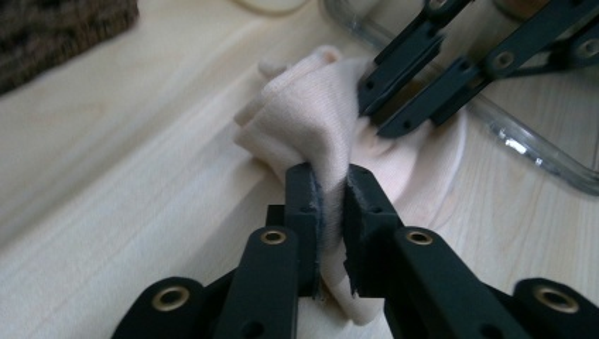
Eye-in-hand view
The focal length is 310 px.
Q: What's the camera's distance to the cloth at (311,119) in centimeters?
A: 8.1 cm.
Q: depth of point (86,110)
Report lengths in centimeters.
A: 11.8 cm.
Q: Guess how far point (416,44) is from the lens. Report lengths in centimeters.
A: 11.4 cm.
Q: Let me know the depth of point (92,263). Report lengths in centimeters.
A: 9.5 cm.
